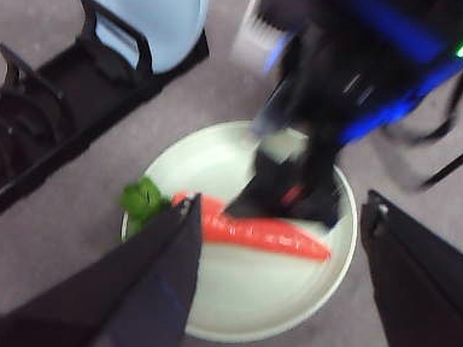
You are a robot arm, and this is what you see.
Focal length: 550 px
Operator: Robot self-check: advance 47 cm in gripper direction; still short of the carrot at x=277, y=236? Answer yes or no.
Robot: no
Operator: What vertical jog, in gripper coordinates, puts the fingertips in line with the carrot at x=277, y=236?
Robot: 20.2 cm down
